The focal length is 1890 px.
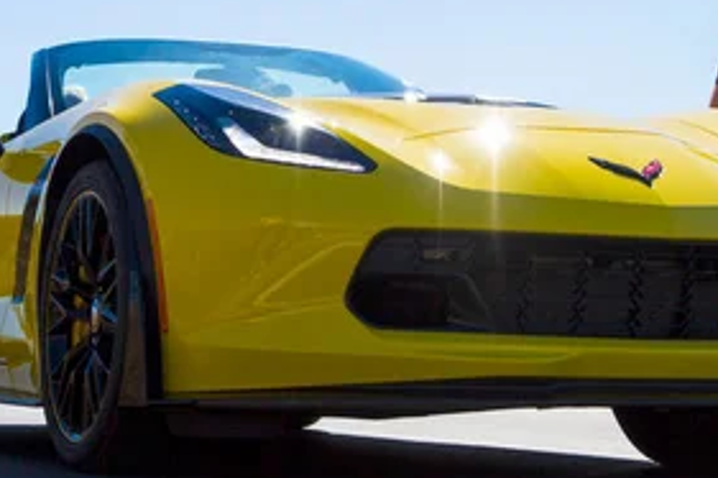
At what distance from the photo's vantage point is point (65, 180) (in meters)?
5.40

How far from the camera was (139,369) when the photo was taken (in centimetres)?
466

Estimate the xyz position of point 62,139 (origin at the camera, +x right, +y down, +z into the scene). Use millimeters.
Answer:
(-854, -287, 5421)

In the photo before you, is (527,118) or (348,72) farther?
(348,72)

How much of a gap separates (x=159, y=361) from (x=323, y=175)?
0.61 m

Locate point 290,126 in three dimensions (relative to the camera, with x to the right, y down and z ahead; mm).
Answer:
(-172, -281, 4728)

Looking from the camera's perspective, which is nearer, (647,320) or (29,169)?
(647,320)

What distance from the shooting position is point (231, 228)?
4580 mm

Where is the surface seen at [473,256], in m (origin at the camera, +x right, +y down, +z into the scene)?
(0.28, 0.04, 4.59)

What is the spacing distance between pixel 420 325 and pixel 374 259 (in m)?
0.21

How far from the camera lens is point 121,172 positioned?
4889 millimetres

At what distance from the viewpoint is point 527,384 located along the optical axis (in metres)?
4.53

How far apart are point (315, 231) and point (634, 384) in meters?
0.87

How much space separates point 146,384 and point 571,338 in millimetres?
1039

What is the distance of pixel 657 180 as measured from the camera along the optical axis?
4.80 metres

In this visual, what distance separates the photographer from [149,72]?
655 cm

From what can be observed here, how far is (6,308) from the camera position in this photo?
5.84m

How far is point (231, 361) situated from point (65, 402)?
862 millimetres

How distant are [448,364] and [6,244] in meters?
1.95

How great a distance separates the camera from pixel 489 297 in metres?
4.61
